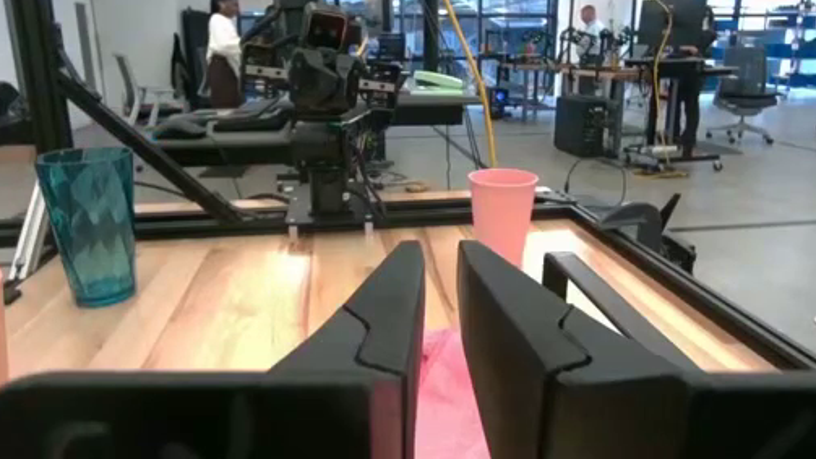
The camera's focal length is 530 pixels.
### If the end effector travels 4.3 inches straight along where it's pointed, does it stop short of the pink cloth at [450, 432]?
yes

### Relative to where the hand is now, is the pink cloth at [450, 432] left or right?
right

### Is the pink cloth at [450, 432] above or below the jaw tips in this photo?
below

